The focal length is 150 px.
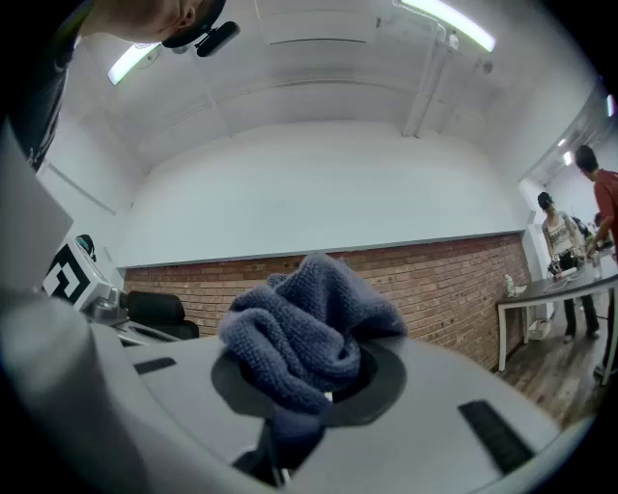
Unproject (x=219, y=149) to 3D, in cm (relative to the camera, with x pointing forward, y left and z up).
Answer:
(144.7, 114.9, 122.3)

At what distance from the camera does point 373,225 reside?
0.955 meters

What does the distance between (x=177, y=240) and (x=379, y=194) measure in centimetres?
176.5

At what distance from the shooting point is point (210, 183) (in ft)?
4.039

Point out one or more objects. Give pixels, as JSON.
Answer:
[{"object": "dark blue knitted cloth", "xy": [303, 328]}]

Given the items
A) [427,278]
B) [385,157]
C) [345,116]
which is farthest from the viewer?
[345,116]

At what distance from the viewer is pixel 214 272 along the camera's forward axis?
1047 millimetres

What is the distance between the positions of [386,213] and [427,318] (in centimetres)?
83.1

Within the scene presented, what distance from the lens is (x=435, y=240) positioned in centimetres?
92.6

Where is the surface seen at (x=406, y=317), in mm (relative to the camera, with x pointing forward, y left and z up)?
(848, -653, -495)

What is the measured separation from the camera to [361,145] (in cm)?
128.8

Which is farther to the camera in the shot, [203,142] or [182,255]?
[203,142]

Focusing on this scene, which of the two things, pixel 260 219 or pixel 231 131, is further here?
pixel 231 131

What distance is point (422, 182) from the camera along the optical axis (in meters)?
1.085

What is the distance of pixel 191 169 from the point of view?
1.372 m

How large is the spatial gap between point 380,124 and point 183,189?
250.6cm

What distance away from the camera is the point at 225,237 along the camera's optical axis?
0.994 meters

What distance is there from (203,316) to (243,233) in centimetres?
74.5
